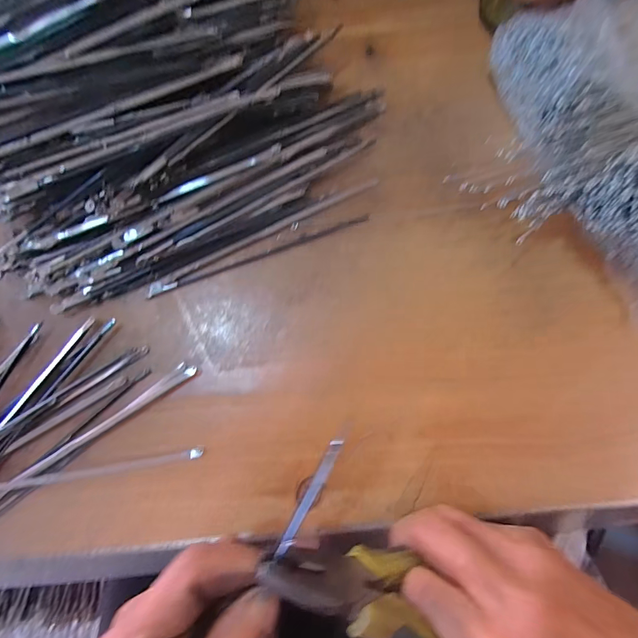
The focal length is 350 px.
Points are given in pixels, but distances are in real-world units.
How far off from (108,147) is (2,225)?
10.3cm

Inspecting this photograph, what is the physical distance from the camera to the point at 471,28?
280mm

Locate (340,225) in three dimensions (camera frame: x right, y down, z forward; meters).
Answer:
(0.016, -0.069, 0.258)

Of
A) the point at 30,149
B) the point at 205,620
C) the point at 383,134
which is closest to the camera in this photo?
the point at 205,620

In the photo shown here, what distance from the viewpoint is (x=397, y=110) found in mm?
274

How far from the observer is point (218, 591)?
0.148 metres

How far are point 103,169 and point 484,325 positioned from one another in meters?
0.272

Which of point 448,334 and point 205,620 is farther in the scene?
point 448,334

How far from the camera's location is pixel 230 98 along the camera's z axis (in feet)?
0.768

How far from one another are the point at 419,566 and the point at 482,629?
1.34 inches

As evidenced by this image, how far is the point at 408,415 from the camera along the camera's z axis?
0.238 meters

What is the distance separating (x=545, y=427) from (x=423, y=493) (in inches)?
3.68

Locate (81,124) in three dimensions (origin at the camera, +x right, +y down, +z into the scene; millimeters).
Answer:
(-153, -126, 227)

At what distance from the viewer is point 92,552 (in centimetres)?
22.2

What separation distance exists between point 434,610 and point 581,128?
268 millimetres

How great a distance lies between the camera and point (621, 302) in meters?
0.238

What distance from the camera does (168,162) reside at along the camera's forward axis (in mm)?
226

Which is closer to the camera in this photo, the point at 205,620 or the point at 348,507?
the point at 205,620

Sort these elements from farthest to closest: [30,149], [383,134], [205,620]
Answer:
1. [383,134]
2. [30,149]
3. [205,620]

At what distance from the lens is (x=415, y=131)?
0.270m

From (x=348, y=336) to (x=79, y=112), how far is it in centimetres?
22.9

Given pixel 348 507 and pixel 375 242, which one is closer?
pixel 348 507

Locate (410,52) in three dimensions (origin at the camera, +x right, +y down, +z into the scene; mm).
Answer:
(74, -214, 283)
